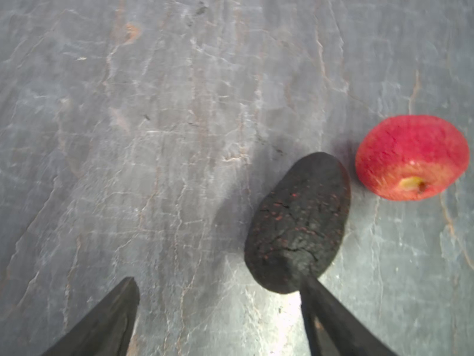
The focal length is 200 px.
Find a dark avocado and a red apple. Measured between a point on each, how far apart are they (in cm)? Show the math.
Dark avocado: at (295, 234), depth ≈ 10.8 cm
Red apple: at (412, 155), depth ≈ 12.3 cm
Difference across the image ≈ 8.8 cm
Depth difference = 12.3 − 10.8 = 1.5 cm
Total distance = √(difference across the image² + depth difference²) = √(8.8² + 1.5²) = 8.9 cm
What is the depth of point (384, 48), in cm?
19.2
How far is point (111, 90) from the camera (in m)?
0.168
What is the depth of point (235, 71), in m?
0.178
